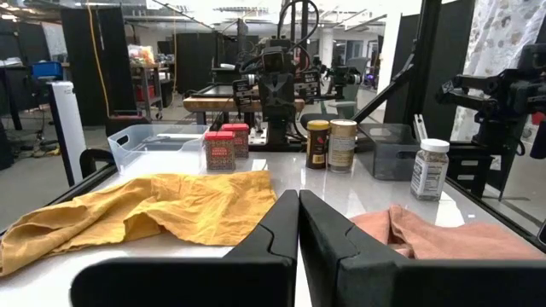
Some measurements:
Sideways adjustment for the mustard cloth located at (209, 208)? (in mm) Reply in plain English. The lateral move that lines the hand up with the mustard cloth is 119 millimeters left.
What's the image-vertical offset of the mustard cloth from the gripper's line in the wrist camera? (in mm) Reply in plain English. In tool coordinates, the vertical delta from the gripper's pointing axis to the mustard cloth is 181 millimeters down.
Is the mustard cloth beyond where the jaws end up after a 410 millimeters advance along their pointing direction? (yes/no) no
